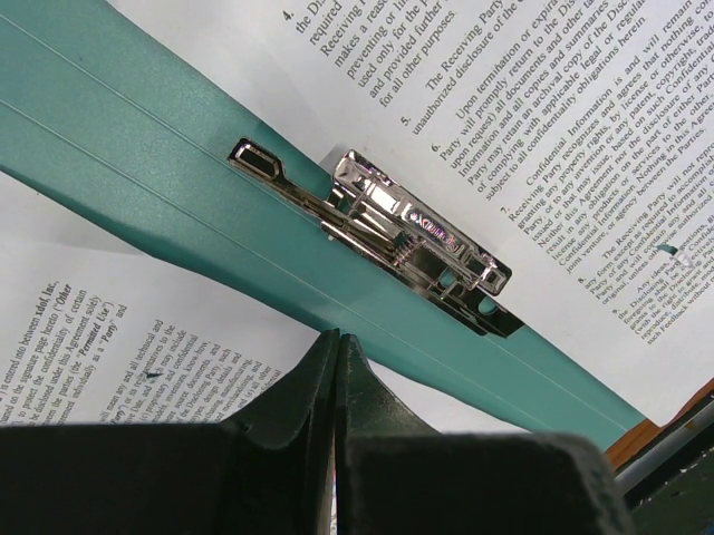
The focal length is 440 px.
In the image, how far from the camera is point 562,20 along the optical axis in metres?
0.14

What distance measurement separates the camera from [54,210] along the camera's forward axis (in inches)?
5.38

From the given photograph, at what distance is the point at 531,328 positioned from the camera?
0.19 meters

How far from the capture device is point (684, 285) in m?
0.19

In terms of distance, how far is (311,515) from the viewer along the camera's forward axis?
0.07 meters

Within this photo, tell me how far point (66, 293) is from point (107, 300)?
12 millimetres

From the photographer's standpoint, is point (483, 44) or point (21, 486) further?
point (483, 44)

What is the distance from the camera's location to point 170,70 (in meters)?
0.13

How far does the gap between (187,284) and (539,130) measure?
133 millimetres

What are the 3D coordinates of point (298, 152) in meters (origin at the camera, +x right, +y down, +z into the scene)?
(-0.019, -0.040, 0.143)

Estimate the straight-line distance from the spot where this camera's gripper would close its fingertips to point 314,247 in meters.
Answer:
0.04

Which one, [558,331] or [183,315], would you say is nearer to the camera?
[183,315]

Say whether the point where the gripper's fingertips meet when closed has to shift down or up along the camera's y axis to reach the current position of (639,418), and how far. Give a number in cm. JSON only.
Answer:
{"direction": "down", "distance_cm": 4.9}

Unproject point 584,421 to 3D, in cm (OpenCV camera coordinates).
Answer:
(11.4, 7.3, 22.2)

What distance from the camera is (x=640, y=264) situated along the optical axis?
0.18 meters

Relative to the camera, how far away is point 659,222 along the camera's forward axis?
176 millimetres

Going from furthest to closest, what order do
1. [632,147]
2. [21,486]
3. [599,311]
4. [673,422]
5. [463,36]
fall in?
[673,422], [599,311], [632,147], [463,36], [21,486]

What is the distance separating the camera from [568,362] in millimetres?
204

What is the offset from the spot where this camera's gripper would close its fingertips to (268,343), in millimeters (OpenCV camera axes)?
(-26, 2, 24)

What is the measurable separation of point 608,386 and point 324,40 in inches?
7.72

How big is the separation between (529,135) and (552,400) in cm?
12.9

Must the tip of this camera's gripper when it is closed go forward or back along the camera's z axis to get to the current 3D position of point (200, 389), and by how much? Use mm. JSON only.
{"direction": "forward", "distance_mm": 28}

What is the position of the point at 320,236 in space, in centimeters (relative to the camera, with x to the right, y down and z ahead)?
(-1.3, -1.4, 15.8)

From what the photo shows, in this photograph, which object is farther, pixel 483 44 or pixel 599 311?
pixel 599 311

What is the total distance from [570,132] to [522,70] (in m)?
0.03

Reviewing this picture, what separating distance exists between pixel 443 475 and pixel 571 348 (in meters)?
0.19

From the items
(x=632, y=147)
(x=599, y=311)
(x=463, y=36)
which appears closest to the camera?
(x=463, y=36)
